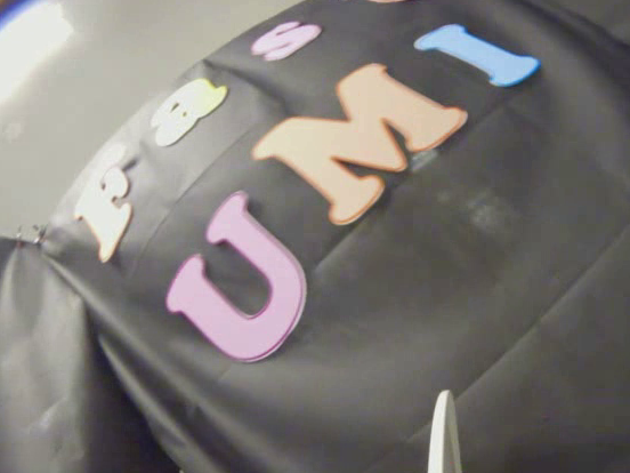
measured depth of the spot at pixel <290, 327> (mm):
617
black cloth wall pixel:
<500, 295>
